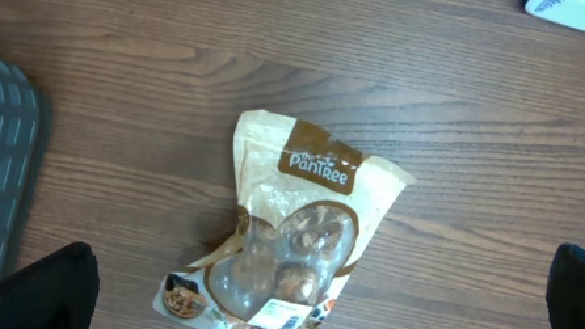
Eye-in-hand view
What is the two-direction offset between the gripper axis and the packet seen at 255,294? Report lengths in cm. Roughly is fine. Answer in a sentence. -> Move the gripper 5 centimeters to the left and 20 centimeters down.
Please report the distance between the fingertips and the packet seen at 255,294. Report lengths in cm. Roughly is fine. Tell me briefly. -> 27 centimeters in a straight line.
